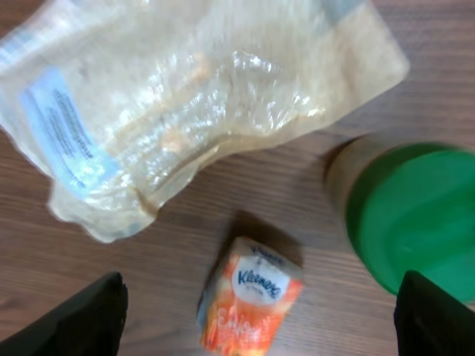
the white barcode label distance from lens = 18.6 centimetres
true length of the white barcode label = 7.4 centimetres
